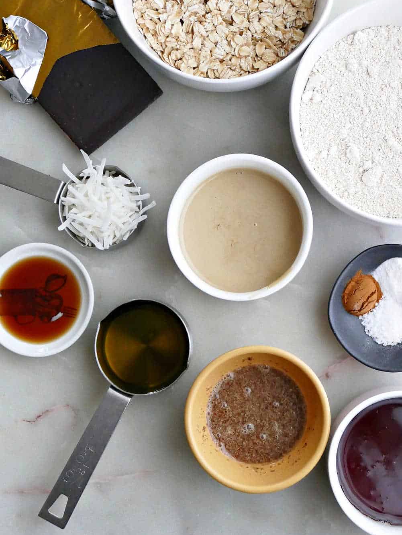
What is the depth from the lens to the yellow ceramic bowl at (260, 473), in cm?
75.7
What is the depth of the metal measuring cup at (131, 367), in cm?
76.0
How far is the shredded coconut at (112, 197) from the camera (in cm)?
76.9
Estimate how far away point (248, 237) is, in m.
0.766
